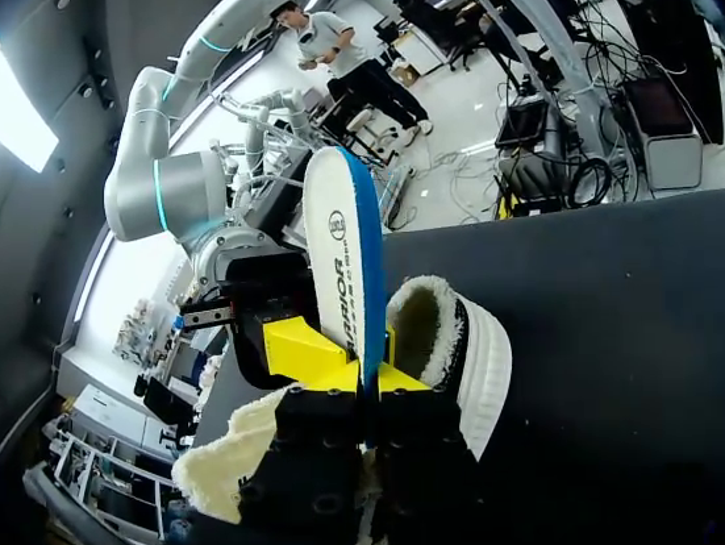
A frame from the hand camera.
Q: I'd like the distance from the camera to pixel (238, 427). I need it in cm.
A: It's about 11.0 cm away.
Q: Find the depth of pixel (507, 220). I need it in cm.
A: About 17.4 cm.
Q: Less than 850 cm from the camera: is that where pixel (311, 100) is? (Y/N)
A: Y
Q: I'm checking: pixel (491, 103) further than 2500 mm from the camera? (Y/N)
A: N
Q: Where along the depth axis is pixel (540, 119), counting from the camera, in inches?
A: Around 28.0 in.
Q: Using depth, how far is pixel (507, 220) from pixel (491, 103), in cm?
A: Around 215.7 cm, point to point.
